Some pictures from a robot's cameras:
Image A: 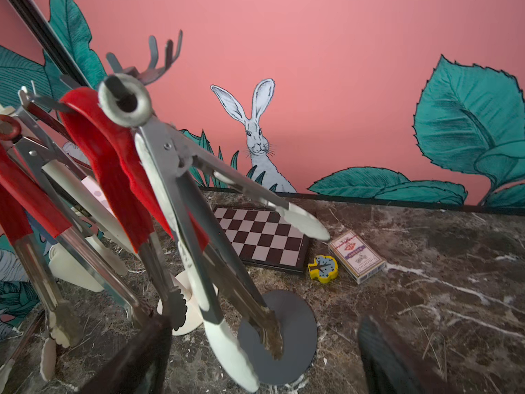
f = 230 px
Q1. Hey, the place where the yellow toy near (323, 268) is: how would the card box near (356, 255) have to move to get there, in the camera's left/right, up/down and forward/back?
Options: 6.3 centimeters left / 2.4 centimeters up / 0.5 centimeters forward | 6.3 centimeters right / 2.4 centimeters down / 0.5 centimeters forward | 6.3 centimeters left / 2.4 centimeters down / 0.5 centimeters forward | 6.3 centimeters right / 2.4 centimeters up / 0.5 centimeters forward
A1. 6.3 centimeters left / 2.4 centimeters down / 0.5 centimeters forward

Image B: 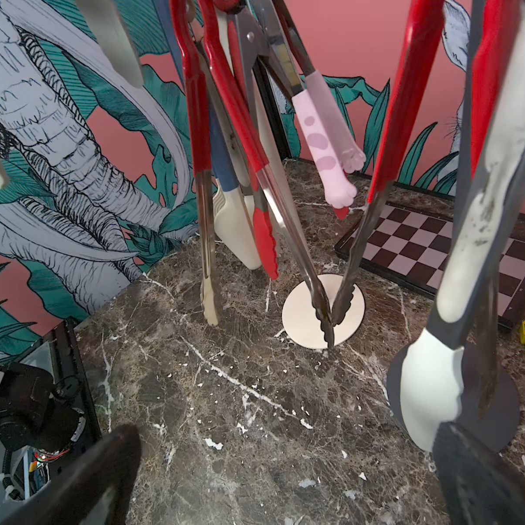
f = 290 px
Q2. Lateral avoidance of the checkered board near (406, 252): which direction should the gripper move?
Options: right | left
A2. left

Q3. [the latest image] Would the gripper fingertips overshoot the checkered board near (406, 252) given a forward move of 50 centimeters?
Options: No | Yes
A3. Yes

